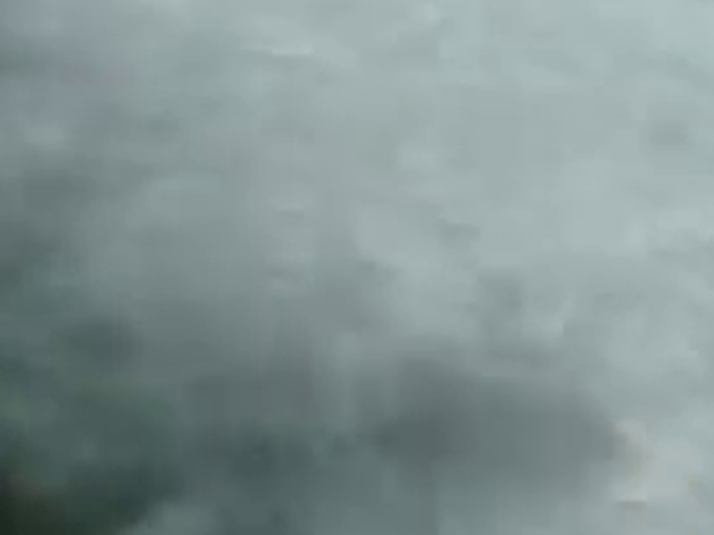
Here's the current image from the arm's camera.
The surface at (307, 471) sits 168 mm from the camera.
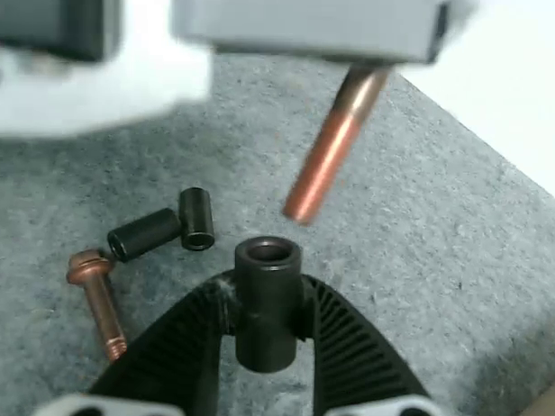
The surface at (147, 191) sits 244 mm from the camera.
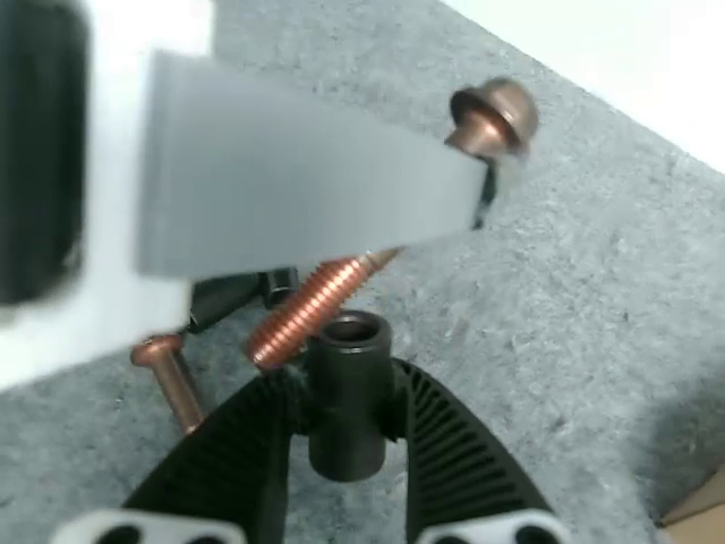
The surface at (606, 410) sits 233 mm from the camera.
